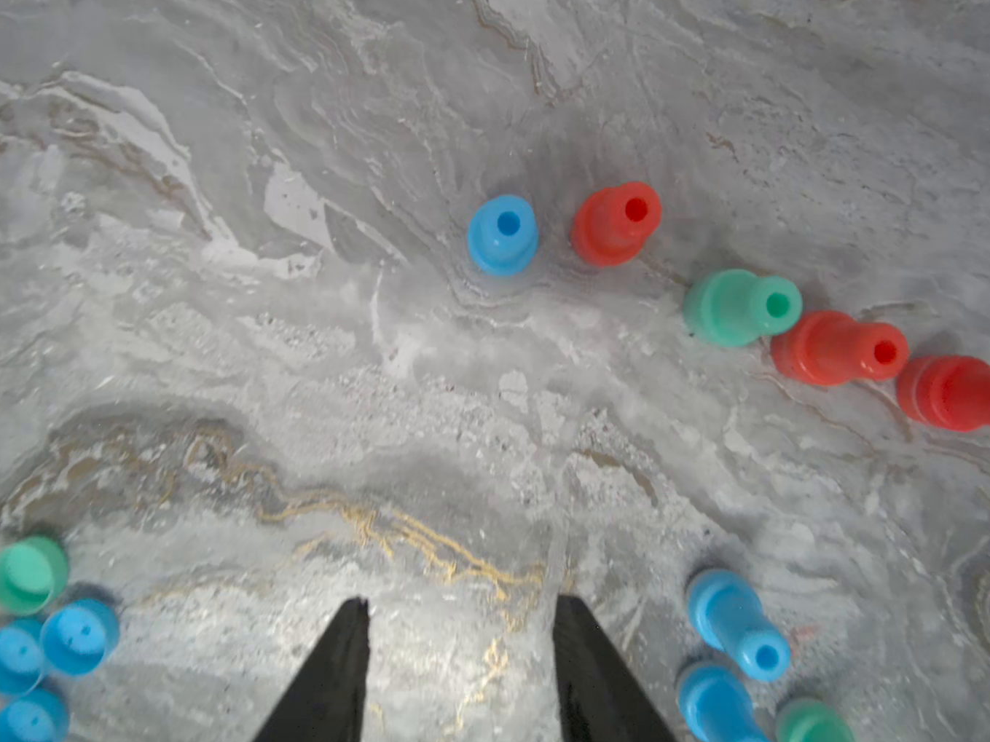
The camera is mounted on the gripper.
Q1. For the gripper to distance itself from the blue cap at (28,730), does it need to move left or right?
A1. right

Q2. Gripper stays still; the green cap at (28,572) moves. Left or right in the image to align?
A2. right

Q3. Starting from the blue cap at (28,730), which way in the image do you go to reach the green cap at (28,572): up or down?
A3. up

